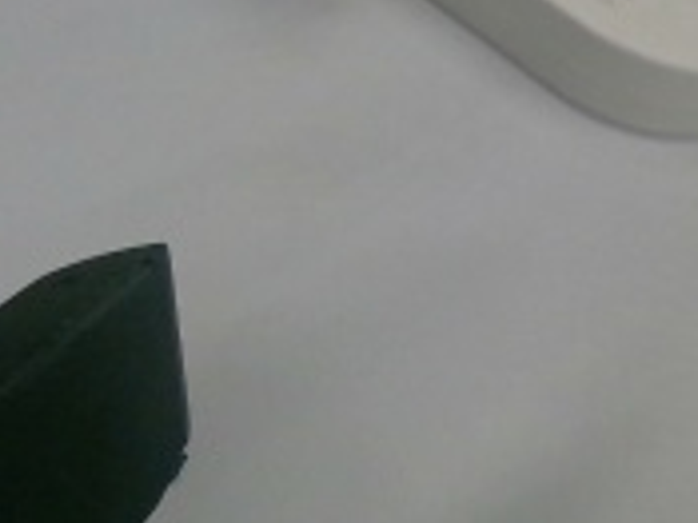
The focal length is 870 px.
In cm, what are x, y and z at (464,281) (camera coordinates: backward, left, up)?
(-23.4, -3.2, -0.5)

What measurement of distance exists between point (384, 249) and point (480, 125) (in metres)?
0.064

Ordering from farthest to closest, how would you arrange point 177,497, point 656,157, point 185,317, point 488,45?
point 488,45, point 656,157, point 185,317, point 177,497

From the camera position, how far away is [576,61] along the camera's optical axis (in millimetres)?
277

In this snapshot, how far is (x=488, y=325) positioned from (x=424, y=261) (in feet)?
0.084

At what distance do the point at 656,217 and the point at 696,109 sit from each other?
44mm

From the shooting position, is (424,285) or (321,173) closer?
(424,285)

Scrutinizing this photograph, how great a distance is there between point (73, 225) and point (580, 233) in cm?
13.6

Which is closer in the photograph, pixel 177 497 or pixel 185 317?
pixel 177 497

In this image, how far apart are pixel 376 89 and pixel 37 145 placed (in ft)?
0.323

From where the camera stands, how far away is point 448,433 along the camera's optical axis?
0.670 ft

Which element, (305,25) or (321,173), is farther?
(305,25)

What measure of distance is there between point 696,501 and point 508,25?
17.0 cm

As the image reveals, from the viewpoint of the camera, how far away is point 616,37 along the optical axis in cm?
26.5

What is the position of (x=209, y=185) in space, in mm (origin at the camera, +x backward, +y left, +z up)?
(-245, 36, 21)

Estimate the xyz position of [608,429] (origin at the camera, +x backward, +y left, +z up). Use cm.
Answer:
(-20.9, -6.4, -4.2)

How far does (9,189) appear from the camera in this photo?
0.236m

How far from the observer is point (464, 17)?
307 millimetres

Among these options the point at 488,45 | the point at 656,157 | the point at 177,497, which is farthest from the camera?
the point at 488,45

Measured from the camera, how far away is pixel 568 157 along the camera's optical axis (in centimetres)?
27.2

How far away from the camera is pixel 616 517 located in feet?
0.637

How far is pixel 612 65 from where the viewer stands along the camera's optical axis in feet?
0.881

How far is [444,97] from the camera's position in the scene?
282mm
